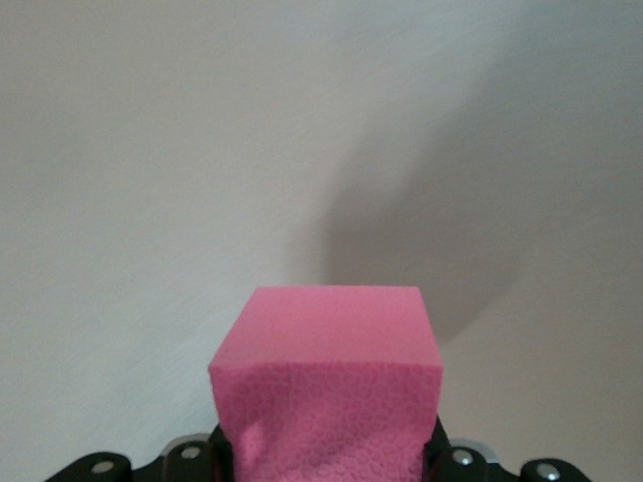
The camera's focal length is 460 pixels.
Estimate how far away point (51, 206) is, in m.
0.214
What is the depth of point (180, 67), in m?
0.203
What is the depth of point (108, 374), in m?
0.228
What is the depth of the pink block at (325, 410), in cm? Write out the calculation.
True span: about 5.9 cm
Edge pixels: (218, 410), (436, 410)
Span in the image = 436 - 218 = 218 px
Distance = focal length * true span / span in the image = 460 * 5.9 / 218 = 12.4 cm
